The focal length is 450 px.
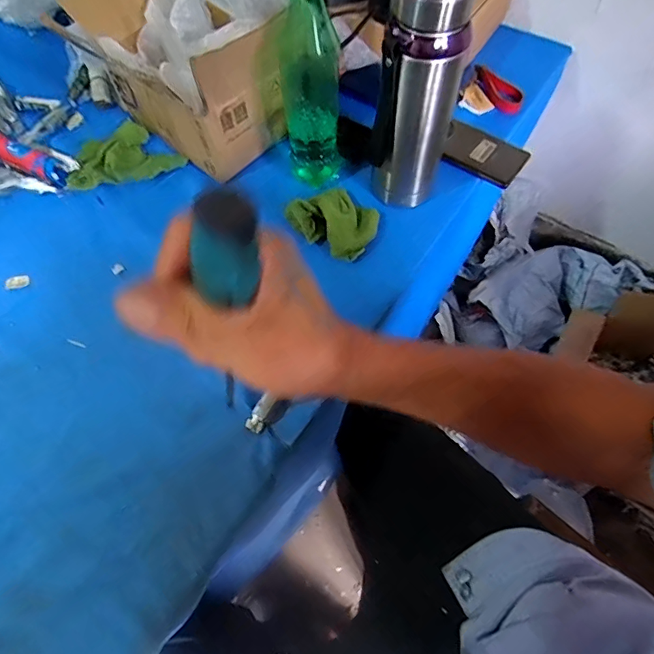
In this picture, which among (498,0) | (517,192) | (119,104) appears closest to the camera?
(119,104)

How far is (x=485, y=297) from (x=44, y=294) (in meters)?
0.842

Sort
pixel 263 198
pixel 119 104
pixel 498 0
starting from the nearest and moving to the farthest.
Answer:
pixel 263 198, pixel 119 104, pixel 498 0

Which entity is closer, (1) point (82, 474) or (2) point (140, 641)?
(2) point (140, 641)

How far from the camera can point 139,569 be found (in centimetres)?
37.7

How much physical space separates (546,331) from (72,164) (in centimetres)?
92.3

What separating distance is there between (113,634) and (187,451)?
0.481ft

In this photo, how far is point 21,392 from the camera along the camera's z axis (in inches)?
17.77

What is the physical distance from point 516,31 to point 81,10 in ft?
2.077

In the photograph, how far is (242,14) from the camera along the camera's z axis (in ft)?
1.815

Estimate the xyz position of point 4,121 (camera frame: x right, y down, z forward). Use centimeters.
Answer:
(-45.0, -28.6, 62.9)

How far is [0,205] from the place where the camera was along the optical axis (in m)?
0.560

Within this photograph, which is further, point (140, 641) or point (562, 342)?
point (562, 342)

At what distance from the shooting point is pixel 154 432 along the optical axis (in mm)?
426

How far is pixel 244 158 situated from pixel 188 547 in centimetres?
44.3

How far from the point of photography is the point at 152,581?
374mm

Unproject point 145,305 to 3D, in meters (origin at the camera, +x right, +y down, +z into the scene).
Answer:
(-0.079, -0.009, 0.196)

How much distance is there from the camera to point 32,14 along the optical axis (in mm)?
706

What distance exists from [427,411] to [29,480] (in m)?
0.368

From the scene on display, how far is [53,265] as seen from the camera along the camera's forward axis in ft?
1.727

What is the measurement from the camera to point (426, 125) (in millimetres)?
471

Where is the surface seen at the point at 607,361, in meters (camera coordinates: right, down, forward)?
(0.616, 0.077, 0.993)

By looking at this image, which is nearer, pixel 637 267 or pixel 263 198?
pixel 263 198
